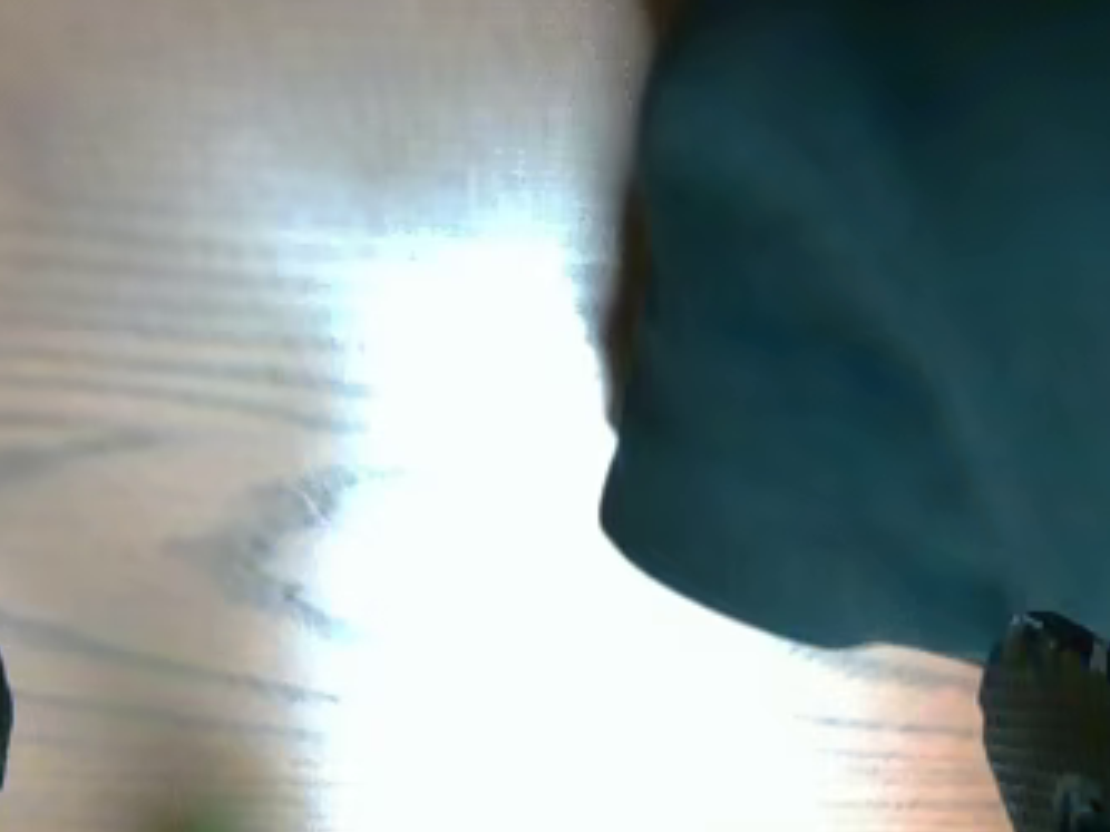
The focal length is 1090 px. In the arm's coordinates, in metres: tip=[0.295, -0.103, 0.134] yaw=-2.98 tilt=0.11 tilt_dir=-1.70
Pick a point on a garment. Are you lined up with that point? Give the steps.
Garment: at (1098, 192)
Going straight down, the gripper lands at: (473, 219)
Offset right in the picture ≈ 0.101 m
Offset up in the picture ≈ 0.019 m
Picture right, in the arm's axes = (cos(yaw), sin(yaw)) = (cos(-2.98), sin(-2.98)) = (-0.987, -0.161)
Picture up, in the arm's axes = (-sin(yaw), cos(yaw)) = (0.161, -0.987)
Move = offset right · picture right + offset up · picture up = 0.101 · (-0.987, -0.161) + 0.019 · (0.161, -0.987) = (-0.097, -0.035) m
New position = tip + move = (0.295, -0.103) + (-0.097, -0.035) = (0.198, -0.138) m
Distance to move = √((-0.097)² + (-0.035)²) = 0.103 m
Lined up (within 0.02 m)? 0.103 ≥ 0.02, so no
